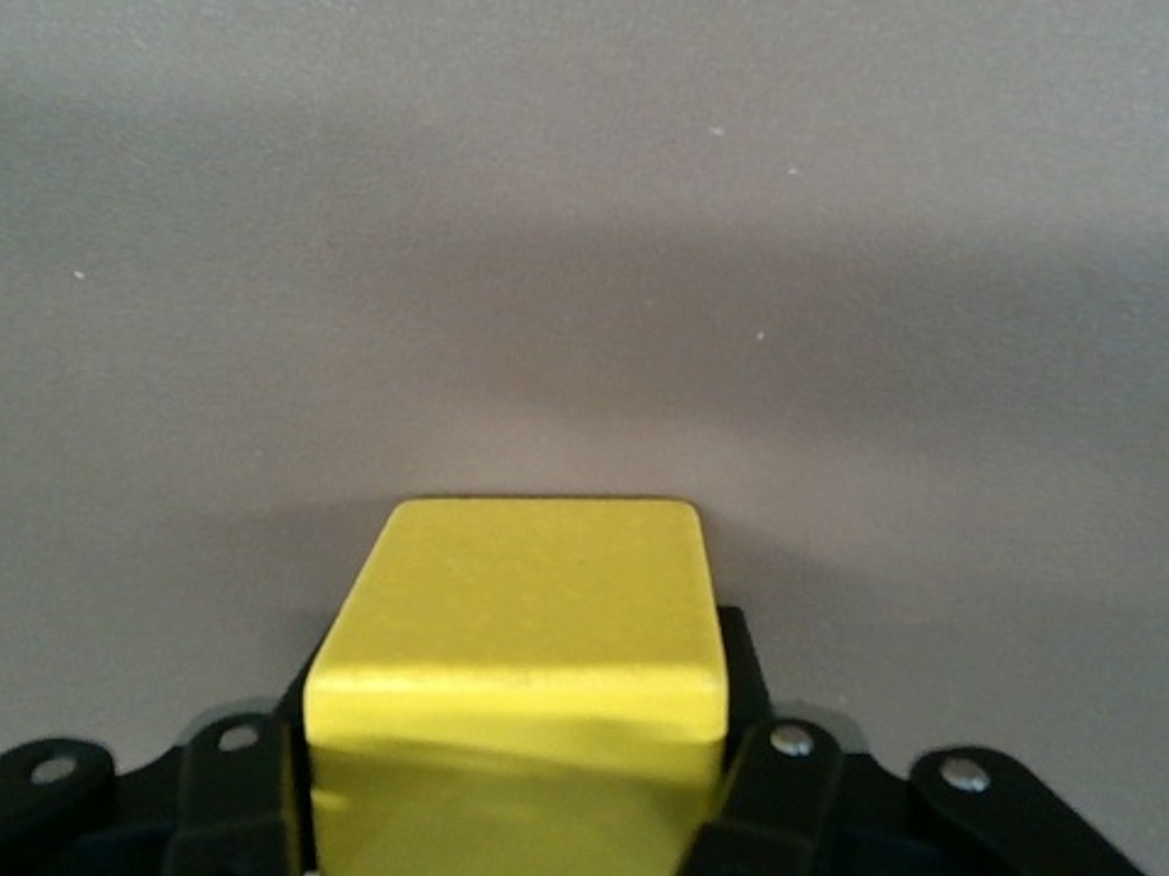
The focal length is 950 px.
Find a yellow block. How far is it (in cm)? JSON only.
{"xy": [519, 688], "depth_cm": 11.1}
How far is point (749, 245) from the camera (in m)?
0.146
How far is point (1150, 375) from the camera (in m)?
0.150
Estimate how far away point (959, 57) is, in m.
0.139
